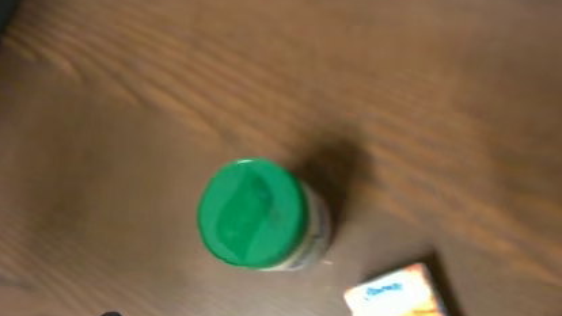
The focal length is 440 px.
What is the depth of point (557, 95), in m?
0.319
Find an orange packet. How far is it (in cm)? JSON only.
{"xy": [395, 305], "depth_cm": 28.0}
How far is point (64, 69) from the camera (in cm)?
41.4
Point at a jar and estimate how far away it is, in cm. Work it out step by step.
Position in the image: (262, 212)
Endpoints: (264, 159), (264, 270)
Size in the image = 270 - 159 = 111 px
Physical size ≈ 6.5 cm
Depth = focal length · physical size / size in the image = 440 · 6.5 / 111 = 25.8 cm
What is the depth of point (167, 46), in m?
0.396
